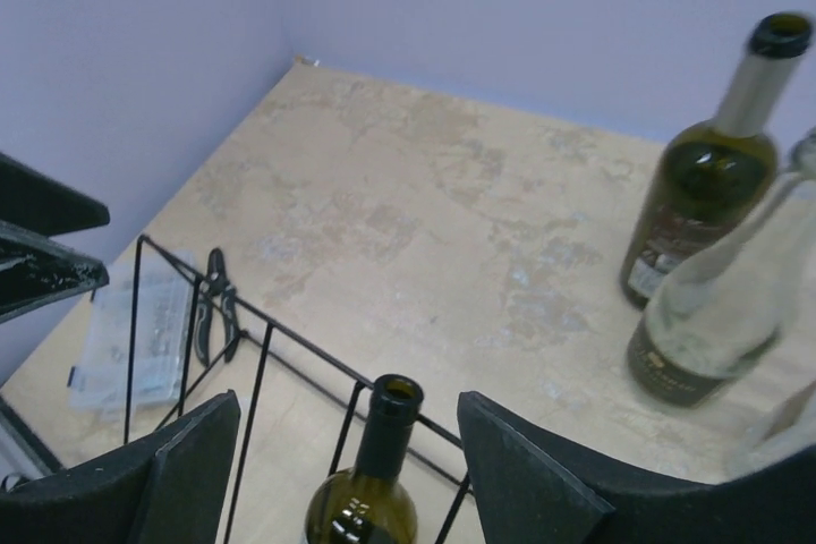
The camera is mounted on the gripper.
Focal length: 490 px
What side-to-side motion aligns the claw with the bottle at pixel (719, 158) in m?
right by 0.252 m
